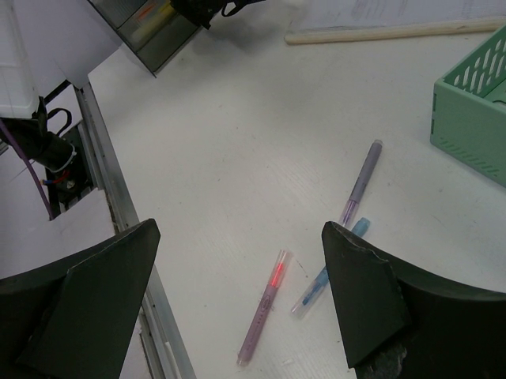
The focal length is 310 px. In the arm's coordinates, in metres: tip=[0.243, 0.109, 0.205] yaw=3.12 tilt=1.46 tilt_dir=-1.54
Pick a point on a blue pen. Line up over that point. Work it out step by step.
Blue pen: at (317, 286)
Where the gripper would land: (321, 308)
Gap right in the image ≈ 0.000 m
Gap up in the image ≈ 0.020 m
Image right, in the arm's axes = (cos(yaw), sin(yaw)) = (cos(3.12), sin(3.12)) = (-1.000, 0.022)
Image up, in the arm's axes = (-sin(yaw), cos(yaw)) = (-0.022, -1.000)
Move = gap right × image right + gap up × image up = 0.000 × (-1.000, 0.022) + 0.020 × (-0.022, -1.000) = (0.000, -0.020) m
Goal = tip + move = (0.243, 0.109) + (0.000, -0.020) = (0.243, 0.089) m
Length of the move = √(0.000² + (-0.020)²) = 0.02000 m
Lined up before moving (within 0.02 m)? 0.02000 ≥ 0.02, so no
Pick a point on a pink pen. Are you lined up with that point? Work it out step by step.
Pink pen: at (247, 351)
Where the gripper would land: (321, 308)
Gap right in the image ≈ -0.076 m
Gap up in the image ≈ -0.037 m
Image right, in the arm's axes = (cos(yaw), sin(yaw)) = (cos(3.12), sin(3.12)) = (-1.000, 0.022)
Image up, in the arm's axes = (-sin(yaw), cos(yaw)) = (-0.022, -1.000)
Move = gap right × image right + gap up × image up = -0.076 × (-1.000, 0.022) + (-0.037) × (-0.022, -1.000) = (0.077, 0.035) m
Goal = tip + move = (0.243, 0.109) + (0.077, 0.035) = (0.320, 0.144) m
Length of the move = √(0.077² + 0.035²) = 0.085 m
Lined up (within 0.02 m)? 0.085 ≥ 0.02, so no
